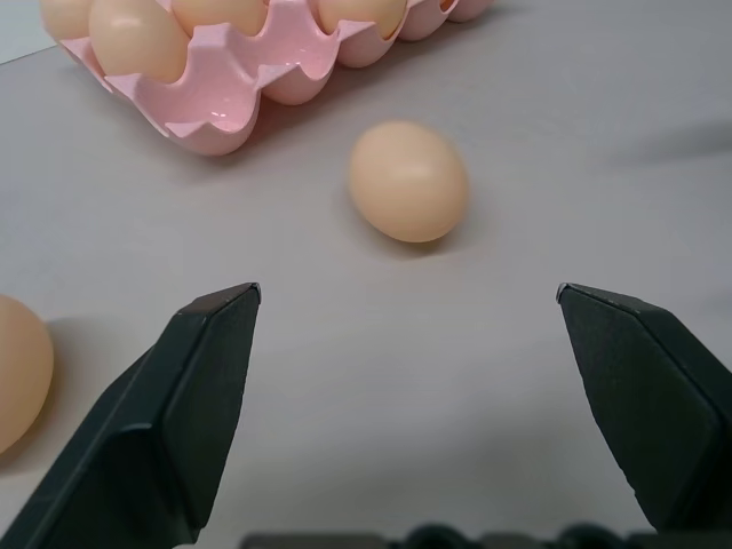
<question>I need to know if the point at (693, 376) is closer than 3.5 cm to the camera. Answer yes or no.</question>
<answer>No</answer>
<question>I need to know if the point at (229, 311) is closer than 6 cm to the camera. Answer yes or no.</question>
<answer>No</answer>
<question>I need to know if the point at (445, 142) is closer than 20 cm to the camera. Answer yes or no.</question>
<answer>Yes</answer>
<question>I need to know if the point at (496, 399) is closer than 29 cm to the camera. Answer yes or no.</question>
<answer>Yes</answer>
